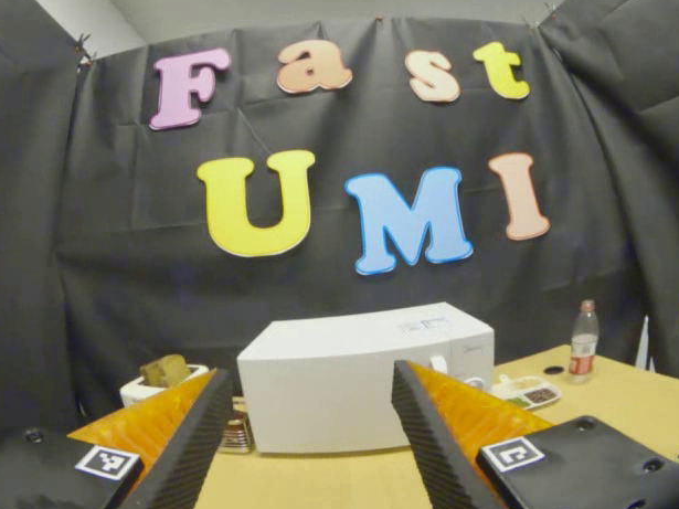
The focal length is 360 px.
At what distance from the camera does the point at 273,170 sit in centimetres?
102.2

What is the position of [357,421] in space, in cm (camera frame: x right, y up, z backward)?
(3.8, -34.0, -56.6)

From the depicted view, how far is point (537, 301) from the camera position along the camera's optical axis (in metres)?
1.008

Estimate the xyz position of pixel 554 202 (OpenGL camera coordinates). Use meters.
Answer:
(0.763, 0.178, -1.063)

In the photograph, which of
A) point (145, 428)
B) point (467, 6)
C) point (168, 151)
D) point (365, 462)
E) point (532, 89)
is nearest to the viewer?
point (145, 428)

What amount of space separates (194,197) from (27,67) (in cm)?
84.6

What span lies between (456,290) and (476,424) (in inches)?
38.88

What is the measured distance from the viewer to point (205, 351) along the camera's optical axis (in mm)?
939

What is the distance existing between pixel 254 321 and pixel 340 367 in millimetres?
478

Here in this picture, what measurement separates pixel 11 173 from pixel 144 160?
45.3 cm

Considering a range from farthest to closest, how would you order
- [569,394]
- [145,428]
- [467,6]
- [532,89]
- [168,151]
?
1. [467,6]
2. [532,89]
3. [168,151]
4. [569,394]
5. [145,428]

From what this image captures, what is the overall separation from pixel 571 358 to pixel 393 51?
128.8 centimetres

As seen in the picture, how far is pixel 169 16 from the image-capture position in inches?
75.46

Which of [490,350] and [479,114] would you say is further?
[479,114]

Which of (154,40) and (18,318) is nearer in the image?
(18,318)

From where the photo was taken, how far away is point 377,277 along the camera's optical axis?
1025 mm

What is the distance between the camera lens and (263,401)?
569 millimetres

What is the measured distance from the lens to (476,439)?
0.286 ft

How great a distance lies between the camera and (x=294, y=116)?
3.483ft

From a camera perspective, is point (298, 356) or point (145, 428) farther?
point (298, 356)

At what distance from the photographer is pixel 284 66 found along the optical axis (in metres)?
1.101

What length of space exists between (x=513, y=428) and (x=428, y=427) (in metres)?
0.028

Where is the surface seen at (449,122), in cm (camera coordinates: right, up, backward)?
(39.6, 50.8, -110.2)
